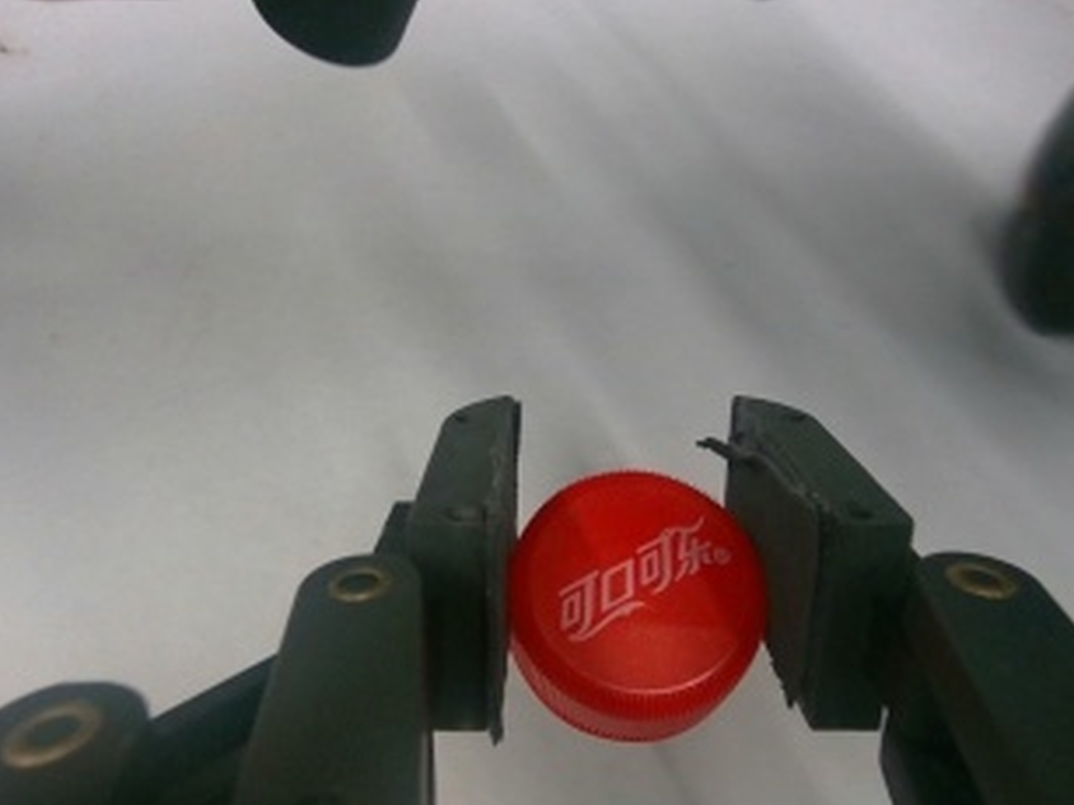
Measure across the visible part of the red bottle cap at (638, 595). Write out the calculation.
True size ≈ 3.0 cm
Endpoints: (638, 470), (638, 740)
Size in pixels = 740 − 470 = 270 px
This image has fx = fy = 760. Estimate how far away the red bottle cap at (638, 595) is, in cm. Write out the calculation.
Depth = focal length × true size ÷ size in pixels = 760 × 3.0 ÷ 270 = 8.4 cm
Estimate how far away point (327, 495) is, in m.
0.144
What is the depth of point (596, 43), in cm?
18.4
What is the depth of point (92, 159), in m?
0.183
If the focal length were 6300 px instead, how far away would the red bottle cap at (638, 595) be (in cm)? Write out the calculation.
Depth = focal length × true size ÷ size in pixels = 6300 × 3.0 ÷ 270 = 70.0 cm
